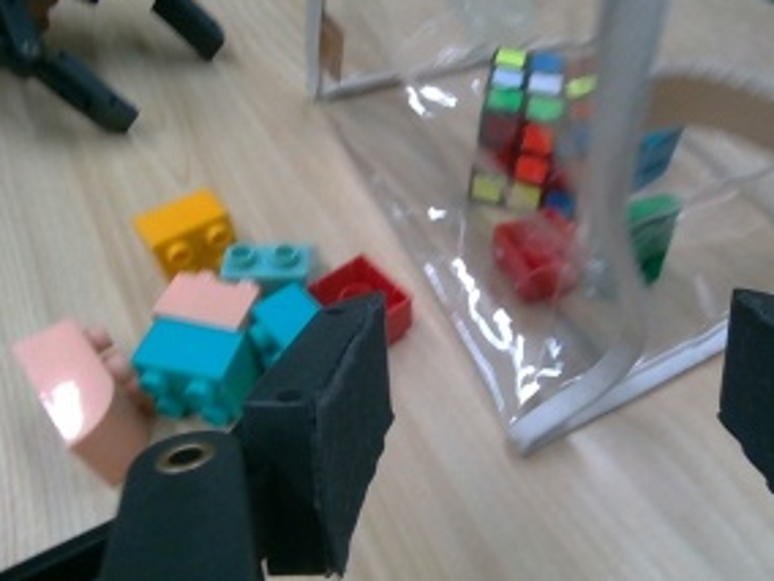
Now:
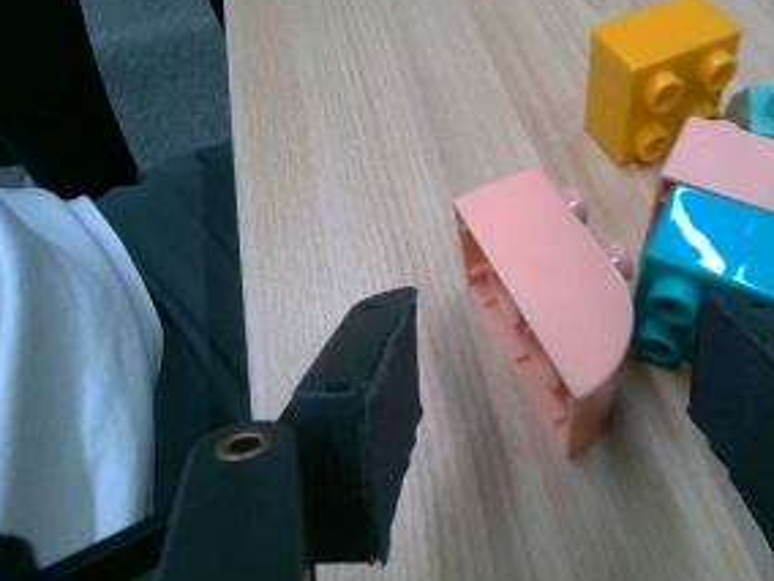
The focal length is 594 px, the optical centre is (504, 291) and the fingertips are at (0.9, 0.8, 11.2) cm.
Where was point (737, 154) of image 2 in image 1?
[199, 294]
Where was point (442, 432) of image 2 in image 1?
[25, 491]
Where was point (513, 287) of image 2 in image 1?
[44, 398]
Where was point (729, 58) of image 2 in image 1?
[223, 228]
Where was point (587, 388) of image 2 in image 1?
[75, 441]
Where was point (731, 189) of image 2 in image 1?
[188, 316]
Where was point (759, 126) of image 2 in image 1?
[224, 272]
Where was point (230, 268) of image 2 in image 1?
out of view
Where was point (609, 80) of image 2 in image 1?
[148, 248]
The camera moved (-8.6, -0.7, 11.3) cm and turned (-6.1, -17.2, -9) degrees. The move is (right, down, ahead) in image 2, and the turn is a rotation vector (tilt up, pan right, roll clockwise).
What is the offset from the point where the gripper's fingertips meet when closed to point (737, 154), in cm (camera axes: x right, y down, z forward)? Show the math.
Same point in image 1: (199, 294)
Lens distortion: small
Without the rotation = (199, 294) rotated by (6.1, 17.2, 9) degrees = (405, 203)
Shift in x = 405 - 737 = -332 px
Pixels from centre = 405 - 504 = -99 px
Depth = (focal length · move right - pixels from centre · move ahead) / shift = (594 · (-8.6) - (-99) · 11.3) / (-332) = (-5108.4 - (-1118.7)) / (-332) = -3989.7 / (-332) = 12.0 cm
Right of the camera = (x - centre x) · depth / focal length = (737 - 504) · 12.0 / 594 = 4.7 cm
Down from the camera = (y - centre y) · depth / focal length = (154 - 291) · 12.0 / 594 = -2.8 cm
From the fingertips = (right, down, depth) - fingertips = (4.7, -2.8, 12.0) - (0.9, 0.8, 11.2) = (3.8, -3.6, 0.8) cm
Between the fingers? no
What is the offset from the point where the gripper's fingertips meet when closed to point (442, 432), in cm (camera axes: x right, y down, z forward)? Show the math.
Same point in image 1: (25, 491)
Lens distortion: small
Without the rotation = (25, 491) rotated by (6.1, 17.2, 9) degrees = (259, 346)
Shift in x = 259 - 442 = -183 px
Pixels from centre = 259 - 504 = -245 px
Depth = (focal length · move right - pixels from centre · move ahead) / shift = (594 · (-8.6) - (-245) · 11.3) / (-183) = (-5108.4 - (-2768.5)) / (-183) = -2339.9 / (-183) = 12.8 cm
Right of the camera = (x - centre x) · depth / focal length = (442 - 504) · 12.8 / 594 = -1.3 cm
Down from the camera = (y - centre y) · depth / focal length = (432 - 291) · 12.8 / 594 = 3.0 cm
From the fingertips = (right, down, depth) - fingertips = (-1.3, 3.0, 12.8) - (0.9, 0.8, 11.2) = (-2.2, 2.2, 1.6) cm
Between the fingers? no
